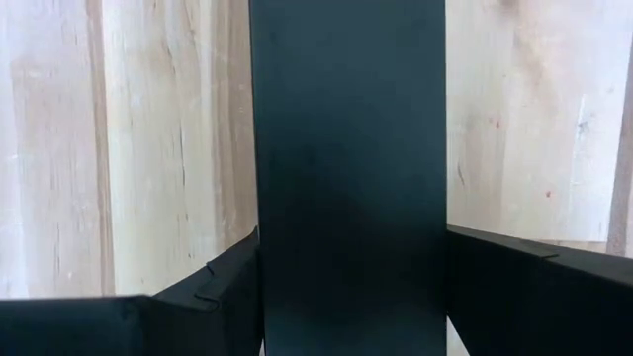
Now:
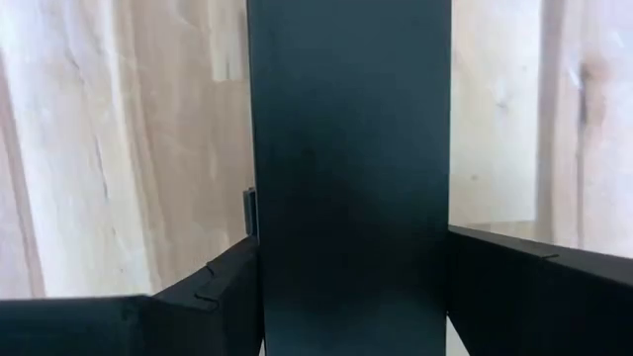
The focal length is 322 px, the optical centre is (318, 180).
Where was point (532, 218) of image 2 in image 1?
[605, 238]
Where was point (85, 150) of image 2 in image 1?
[169, 137]
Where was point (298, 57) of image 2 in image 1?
moved
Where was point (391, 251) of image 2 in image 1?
moved
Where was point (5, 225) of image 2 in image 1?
[84, 203]
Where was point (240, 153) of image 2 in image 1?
hidden
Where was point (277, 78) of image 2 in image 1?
moved
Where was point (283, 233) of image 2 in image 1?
moved
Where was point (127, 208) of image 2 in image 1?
[202, 195]
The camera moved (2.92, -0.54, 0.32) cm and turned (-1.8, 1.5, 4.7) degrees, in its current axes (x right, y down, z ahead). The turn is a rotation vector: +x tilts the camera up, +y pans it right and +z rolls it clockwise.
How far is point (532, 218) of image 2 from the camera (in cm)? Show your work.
In image 1: (605, 238)
Lens distortion: small
Without the rotation = (605, 238) rotated by (1.8, -1.5, -4.7) degrees = (592, 204)
Shift in x = 592 - 532 = 60 px
Pixels from centre = 592 - 318 = 274 px
Depth = (focal length * move right - pixels from centre * move ahead) / shift = (322 * 2.92 - 274 * 0.32) / 60 = (940.24 - 87.68) / 60 = 852.56 / 60 = 14.2 cm
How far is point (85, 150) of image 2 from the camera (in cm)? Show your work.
In image 1: (169, 137)
Lens distortion: small
Without the rotation = (169, 137) rotated by (1.8, -1.5, -4.7) degrees = (154, 139)
Shift in x = 154 - 85 = 69 px
Pixels from centre = 154 - 318 = -164 px
Depth = (focal length * move right - pixels from centre * move ahead) / shift = (322 * 2.92 - (-164) * 0.32) / 69 = (940.24 - (-52.48)) / 69 = 992.72 / 69 = 14.4 cm
